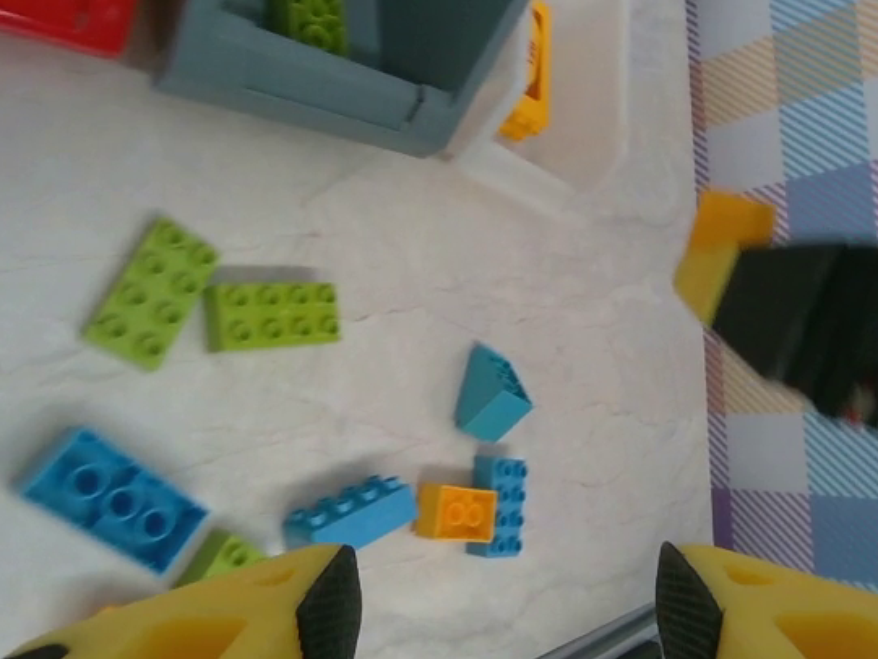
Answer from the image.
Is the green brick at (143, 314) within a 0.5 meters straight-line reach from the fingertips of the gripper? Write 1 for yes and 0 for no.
1
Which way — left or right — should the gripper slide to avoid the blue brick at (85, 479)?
Right.
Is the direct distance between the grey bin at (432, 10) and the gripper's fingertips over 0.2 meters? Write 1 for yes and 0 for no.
1
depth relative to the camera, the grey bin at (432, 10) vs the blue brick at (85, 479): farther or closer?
Farther.
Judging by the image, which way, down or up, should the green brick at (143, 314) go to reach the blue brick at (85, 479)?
Down.
